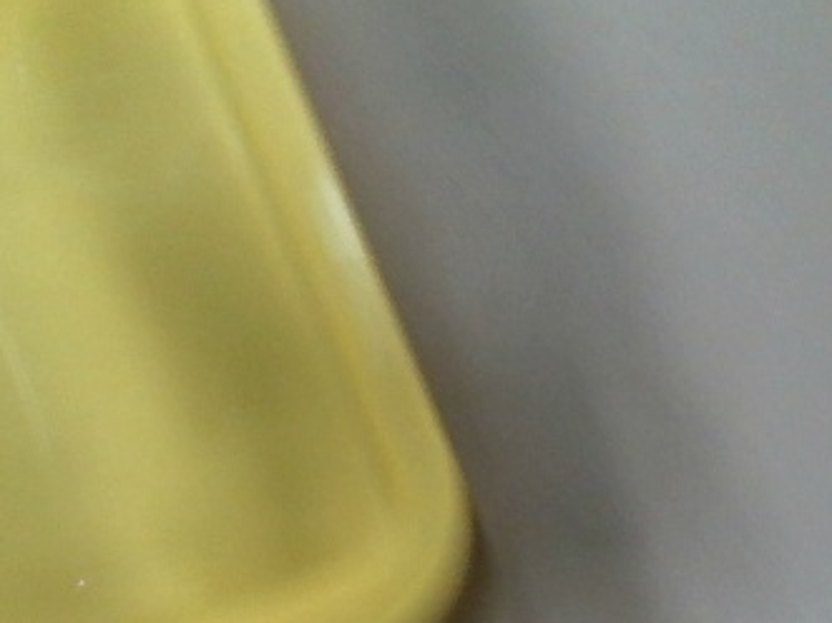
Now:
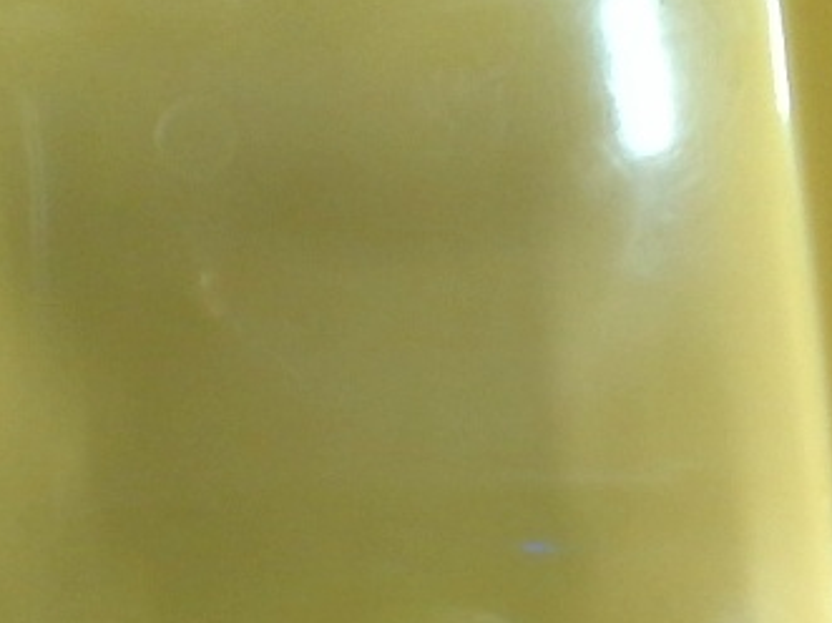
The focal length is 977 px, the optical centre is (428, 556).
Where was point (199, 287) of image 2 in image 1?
out of view
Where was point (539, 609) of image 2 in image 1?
[131, 366]
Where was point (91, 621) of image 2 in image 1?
out of view
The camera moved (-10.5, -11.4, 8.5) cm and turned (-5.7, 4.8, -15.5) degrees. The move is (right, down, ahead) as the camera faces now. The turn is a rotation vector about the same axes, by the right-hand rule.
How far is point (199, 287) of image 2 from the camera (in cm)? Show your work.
Match in image 1: out of view, so can't triangulate
Estimated depth ≈ 18.4 cm
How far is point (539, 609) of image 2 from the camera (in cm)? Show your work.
Match in image 1: (131, 366)
Lens distortion: small
Without the rotation = (131, 366) rotated by (5.7, -4.8, 15.5) degrees = (109, 168)
Disparity in y = 168 - 609 = -441 px
Pixels from centre = 168 - 556 = -388 px
Depth = (focal length * move down - pixels from centre * move ahead) / disparity = (977 * (-11.4) - (-388) * 8.5) / (-441) = (-11137.8 - (-3298)) / (-441) = -7839.8 / (-441) = 17.8 cm
